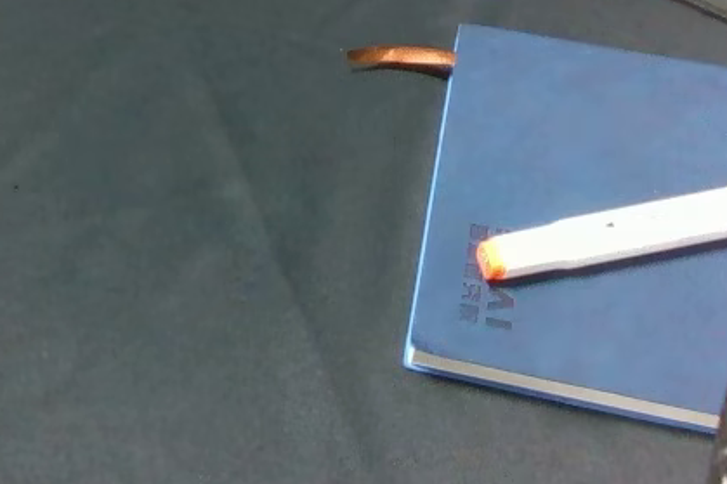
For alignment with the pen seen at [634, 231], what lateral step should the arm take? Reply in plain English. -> Around 14 cm to the right.
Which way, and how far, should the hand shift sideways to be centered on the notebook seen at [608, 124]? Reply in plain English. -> Maybe 14 cm to the right.
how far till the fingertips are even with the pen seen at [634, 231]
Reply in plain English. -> Still 23 cm.
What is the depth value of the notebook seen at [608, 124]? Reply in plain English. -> 41 cm, roughly.
